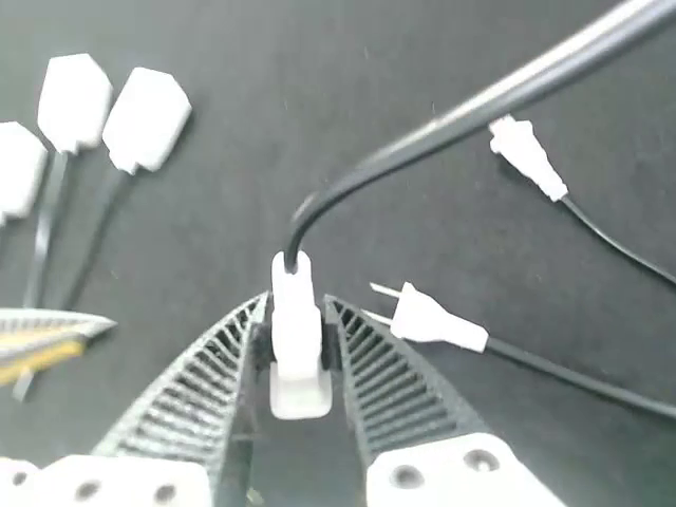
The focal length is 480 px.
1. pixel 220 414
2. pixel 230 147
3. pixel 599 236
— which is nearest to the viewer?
pixel 220 414

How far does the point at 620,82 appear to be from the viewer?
0.241 m

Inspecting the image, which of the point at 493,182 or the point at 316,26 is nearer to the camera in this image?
the point at 493,182

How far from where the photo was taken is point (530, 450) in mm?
184

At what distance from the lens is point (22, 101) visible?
0.338 m

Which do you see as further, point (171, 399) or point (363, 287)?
point (363, 287)

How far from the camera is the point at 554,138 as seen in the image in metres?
0.237

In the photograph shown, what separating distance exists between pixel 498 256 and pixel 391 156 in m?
0.149

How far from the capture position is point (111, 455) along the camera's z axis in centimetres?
7.9

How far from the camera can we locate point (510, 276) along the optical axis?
214mm

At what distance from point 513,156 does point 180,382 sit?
7.53 inches

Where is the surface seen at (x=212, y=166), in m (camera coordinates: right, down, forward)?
(-0.069, -0.046, 0.276)

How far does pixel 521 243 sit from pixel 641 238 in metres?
0.049

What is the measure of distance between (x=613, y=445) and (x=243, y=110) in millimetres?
248

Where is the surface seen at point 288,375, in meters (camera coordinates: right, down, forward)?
(-0.010, 0.031, 0.116)

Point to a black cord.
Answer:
(295, 360)

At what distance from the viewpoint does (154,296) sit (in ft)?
0.811

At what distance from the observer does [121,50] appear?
0.337 meters
